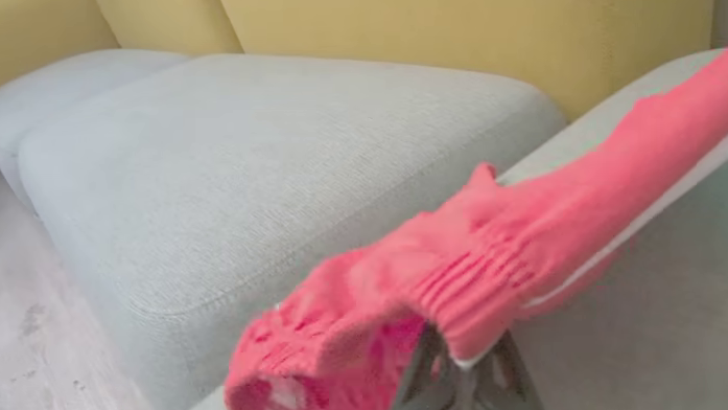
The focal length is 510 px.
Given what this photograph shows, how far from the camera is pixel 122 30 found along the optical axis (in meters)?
2.265

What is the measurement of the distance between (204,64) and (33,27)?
1.394 m

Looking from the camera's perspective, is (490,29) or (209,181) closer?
(209,181)

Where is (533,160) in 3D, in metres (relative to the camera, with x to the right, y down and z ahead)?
(0.148, -0.040, 0.441)

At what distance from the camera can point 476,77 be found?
717 millimetres

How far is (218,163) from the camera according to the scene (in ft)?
2.093

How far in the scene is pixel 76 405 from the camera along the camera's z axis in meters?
0.949

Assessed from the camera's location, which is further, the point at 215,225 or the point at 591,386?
the point at 215,225

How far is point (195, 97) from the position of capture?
975 millimetres

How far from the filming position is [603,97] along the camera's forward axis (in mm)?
666

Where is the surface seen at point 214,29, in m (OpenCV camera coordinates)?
(-0.387, -0.460, 1.544)

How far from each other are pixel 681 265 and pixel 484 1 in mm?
597

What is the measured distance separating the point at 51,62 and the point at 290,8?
5.171 ft

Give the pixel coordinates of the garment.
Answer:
(524, 240)

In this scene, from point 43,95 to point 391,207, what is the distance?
1466mm

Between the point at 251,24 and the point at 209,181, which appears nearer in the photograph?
the point at 209,181

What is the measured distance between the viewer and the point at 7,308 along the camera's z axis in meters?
1.370

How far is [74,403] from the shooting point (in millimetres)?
956
